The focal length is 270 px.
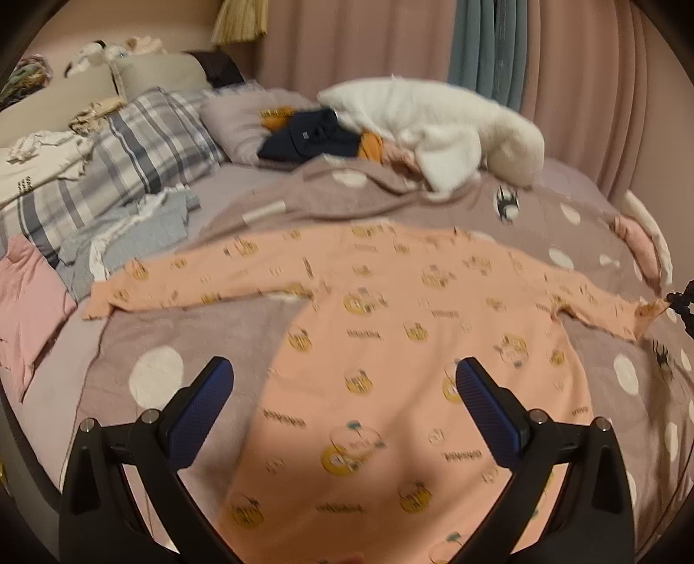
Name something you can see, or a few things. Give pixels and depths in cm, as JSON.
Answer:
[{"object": "dotted mauve blanket", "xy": [217, 330], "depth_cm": 23.6}, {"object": "white fluffy blanket", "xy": [438, 126], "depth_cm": 46.1}]

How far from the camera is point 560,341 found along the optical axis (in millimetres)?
235

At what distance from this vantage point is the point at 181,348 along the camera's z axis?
214 millimetres

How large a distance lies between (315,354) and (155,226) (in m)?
0.362

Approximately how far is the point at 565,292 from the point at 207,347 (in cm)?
46.1

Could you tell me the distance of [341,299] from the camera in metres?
0.278

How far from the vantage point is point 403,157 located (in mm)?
500

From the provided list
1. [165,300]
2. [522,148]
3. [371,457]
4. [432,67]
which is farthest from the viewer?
[432,67]

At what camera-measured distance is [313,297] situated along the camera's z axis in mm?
271

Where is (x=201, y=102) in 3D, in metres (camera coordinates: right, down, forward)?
(-0.452, -0.568, 0.585)

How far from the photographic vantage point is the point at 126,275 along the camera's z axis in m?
0.255

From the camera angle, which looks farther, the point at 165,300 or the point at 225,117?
the point at 225,117

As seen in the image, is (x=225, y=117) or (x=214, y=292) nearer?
(x=214, y=292)

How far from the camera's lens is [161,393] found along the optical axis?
17.5 centimetres

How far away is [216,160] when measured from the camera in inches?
24.15

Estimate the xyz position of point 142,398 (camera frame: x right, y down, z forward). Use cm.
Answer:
(-18.1, 10.1, 16.6)

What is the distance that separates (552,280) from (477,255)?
143 mm

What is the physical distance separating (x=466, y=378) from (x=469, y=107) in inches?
22.70
